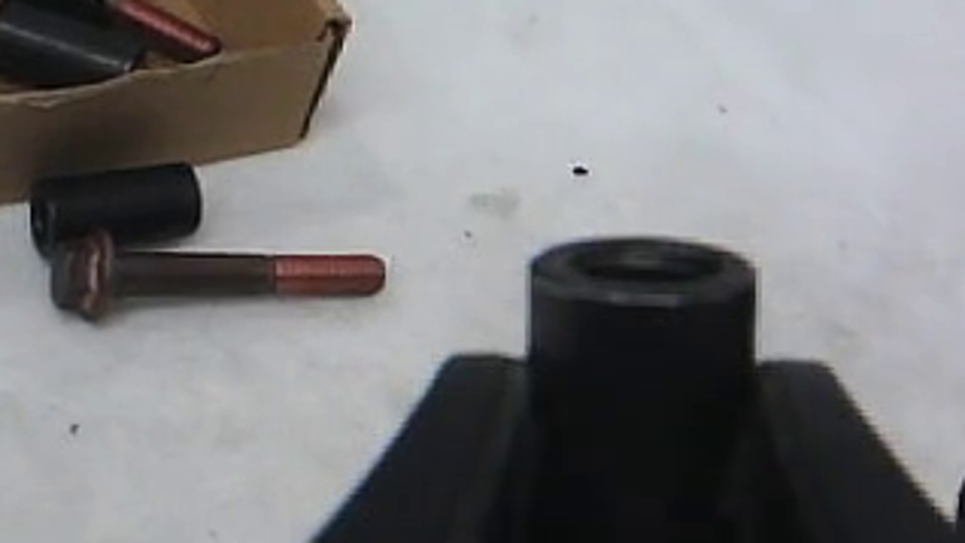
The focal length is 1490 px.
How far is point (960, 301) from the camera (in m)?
0.436
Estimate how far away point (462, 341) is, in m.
0.360
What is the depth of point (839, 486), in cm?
9.4
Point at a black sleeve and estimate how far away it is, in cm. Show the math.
Location: (641, 320)
Edge pixels: (533, 481), (743, 488)
Apparent span = sqrt((743 - 533)^2 + (488 - 481)^2) = 210 px
Physical span ≈ 1.5 cm
Depth = focal length * physical span / apparent span = 1490 * 1.5 / 210 = 10.6 cm
